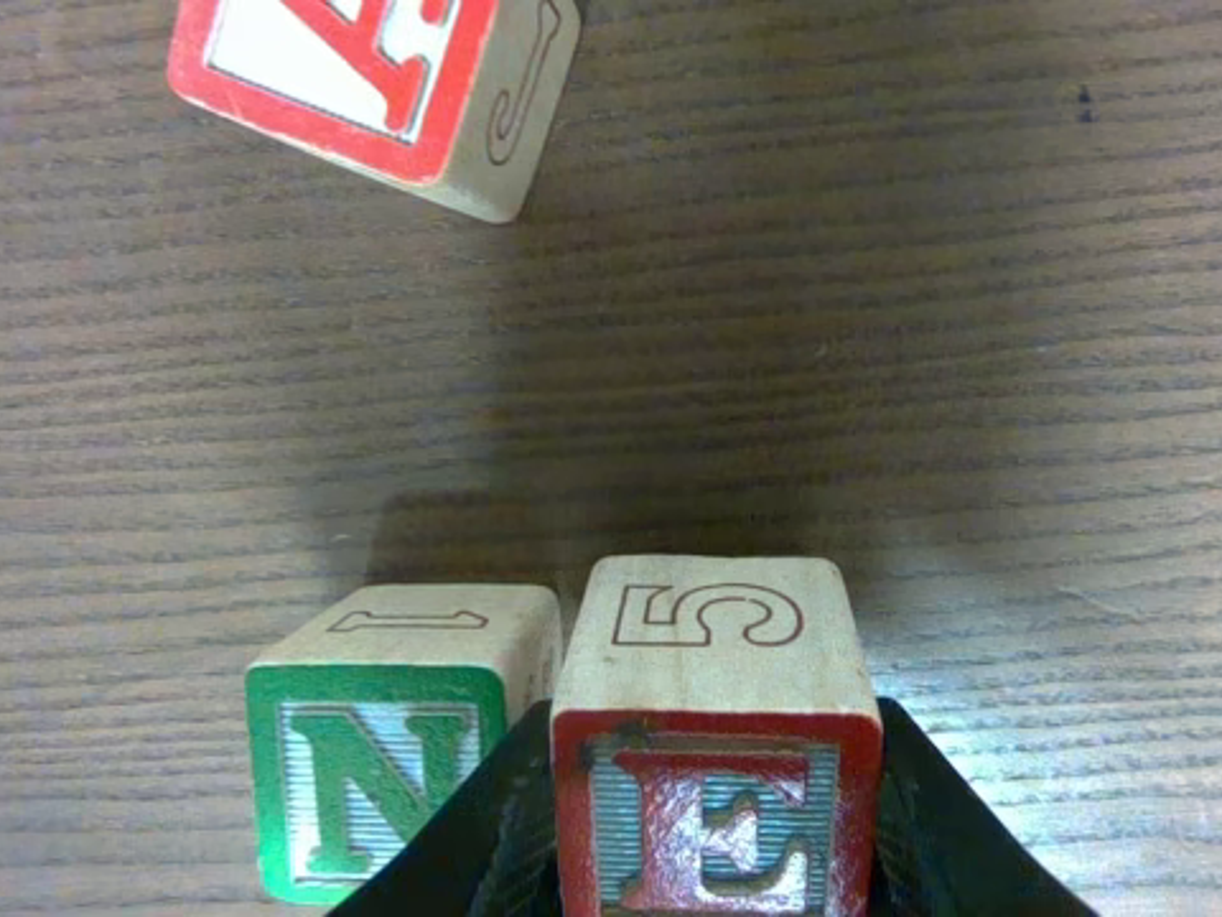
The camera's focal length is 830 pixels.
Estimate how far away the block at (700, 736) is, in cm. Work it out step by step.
True span ≈ 2.9 cm
Opposite edges: (553, 736), (879, 736)
Span in the image = 879 − 553 = 326 px
Depth = focal length × true span ÷ span in the image = 830 × 2.9 ÷ 326 = 7.4 cm
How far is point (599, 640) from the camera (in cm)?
8.2
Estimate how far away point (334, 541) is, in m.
0.119
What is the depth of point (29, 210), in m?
0.115
